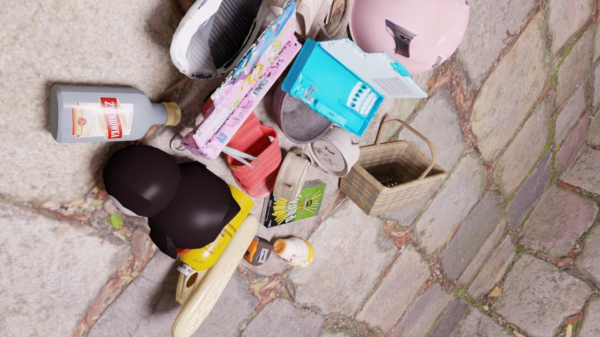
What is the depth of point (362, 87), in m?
0.684
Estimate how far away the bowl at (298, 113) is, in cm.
77.1
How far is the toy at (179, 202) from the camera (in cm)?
63.1
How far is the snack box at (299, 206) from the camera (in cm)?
92.0
